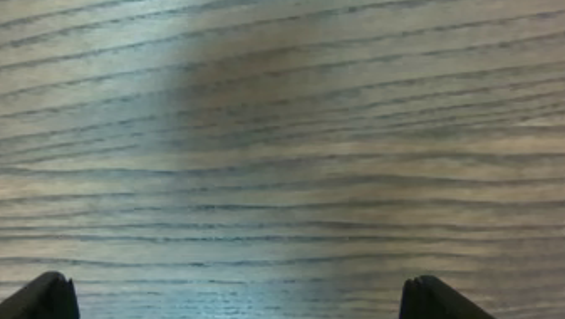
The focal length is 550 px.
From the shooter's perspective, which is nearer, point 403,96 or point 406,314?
point 406,314

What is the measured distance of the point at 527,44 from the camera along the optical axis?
190mm

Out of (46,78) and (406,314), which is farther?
(46,78)

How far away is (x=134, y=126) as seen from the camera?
19.0 centimetres

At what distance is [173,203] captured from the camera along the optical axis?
199 mm

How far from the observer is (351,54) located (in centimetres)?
18.7

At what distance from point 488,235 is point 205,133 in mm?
110

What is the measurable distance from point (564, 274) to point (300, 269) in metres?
0.098

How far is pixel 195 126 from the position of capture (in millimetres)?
191

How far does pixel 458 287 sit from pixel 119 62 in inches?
5.89

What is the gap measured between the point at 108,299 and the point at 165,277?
0.024 meters

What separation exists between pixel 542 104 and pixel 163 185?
137 millimetres

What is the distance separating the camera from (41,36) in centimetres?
17.9

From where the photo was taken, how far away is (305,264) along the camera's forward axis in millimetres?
209

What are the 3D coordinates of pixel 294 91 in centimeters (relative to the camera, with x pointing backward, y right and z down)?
(-19.0, 0.4, -2.4)

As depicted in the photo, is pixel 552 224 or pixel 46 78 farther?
pixel 552 224

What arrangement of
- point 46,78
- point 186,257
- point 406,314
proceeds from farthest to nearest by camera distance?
point 186,257 → point 46,78 → point 406,314

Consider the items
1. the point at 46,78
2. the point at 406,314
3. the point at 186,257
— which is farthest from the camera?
the point at 186,257

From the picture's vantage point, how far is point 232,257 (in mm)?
206

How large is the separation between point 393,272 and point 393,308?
14mm

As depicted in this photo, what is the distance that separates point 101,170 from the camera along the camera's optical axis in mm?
193

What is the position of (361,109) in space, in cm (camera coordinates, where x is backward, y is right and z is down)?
(-19.3, 2.7, -1.8)

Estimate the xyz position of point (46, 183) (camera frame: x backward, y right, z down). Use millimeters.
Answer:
(-194, -86, 9)
